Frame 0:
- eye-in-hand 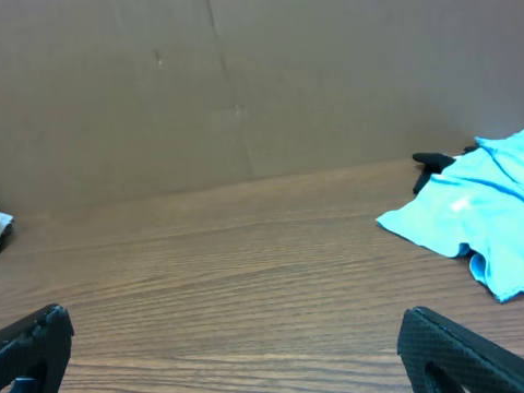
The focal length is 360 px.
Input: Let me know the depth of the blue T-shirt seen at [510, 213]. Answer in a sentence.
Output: The camera is 389 millimetres from the blue T-shirt seen at [510, 213].
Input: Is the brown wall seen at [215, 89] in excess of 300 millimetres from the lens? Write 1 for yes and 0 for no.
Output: 1
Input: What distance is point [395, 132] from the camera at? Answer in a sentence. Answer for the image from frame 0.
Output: That's 580 millimetres.
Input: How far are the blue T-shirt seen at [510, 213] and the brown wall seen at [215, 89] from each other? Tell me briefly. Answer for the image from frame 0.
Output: Just about 425 millimetres.
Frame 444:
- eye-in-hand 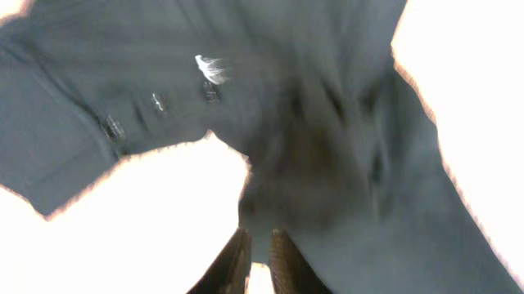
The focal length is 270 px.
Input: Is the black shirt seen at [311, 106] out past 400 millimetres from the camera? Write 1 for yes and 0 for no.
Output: 0
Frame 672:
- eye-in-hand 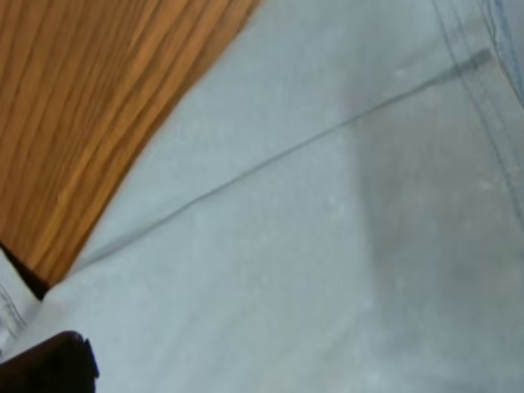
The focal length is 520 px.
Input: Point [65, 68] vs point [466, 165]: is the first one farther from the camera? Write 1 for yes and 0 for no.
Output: 1
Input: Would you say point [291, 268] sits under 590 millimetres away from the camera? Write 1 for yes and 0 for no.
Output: 1
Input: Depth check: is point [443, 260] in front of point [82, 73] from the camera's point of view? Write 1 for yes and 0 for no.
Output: 1
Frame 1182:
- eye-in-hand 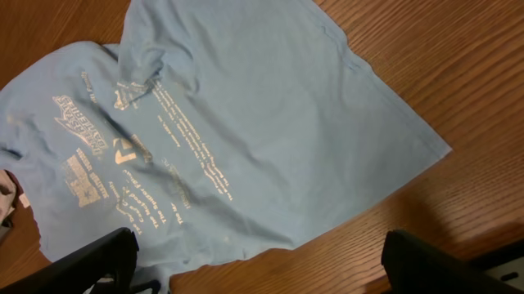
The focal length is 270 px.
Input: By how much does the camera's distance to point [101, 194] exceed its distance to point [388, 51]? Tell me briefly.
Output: About 172 millimetres further away.
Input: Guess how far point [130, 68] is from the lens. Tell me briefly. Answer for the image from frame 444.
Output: Around 187 millimetres.
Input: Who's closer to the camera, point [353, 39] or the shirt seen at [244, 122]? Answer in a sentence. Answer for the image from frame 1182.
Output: The closer one is point [353, 39].
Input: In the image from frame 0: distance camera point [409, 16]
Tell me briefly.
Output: About 502 millimetres.
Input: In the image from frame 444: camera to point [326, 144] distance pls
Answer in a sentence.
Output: Point [326, 144] sits about 188 millimetres away.
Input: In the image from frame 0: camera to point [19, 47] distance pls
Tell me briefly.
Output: 548 millimetres.
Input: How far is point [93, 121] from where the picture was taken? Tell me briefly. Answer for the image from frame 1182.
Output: Around 431 millimetres.
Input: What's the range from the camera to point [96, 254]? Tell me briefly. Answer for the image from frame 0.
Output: Depth: 517 millimetres.
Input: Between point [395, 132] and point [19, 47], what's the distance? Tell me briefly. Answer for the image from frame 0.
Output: Estimated: 627 millimetres.
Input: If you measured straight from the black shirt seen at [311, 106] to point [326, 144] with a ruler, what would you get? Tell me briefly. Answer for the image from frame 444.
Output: About 29 millimetres.
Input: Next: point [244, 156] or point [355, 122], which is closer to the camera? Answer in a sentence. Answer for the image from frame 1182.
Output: Point [355, 122] is closest.
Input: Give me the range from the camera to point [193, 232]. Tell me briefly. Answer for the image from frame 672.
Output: Depth: 265 millimetres.
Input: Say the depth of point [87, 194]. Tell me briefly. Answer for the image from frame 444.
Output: About 199 millimetres from the camera.
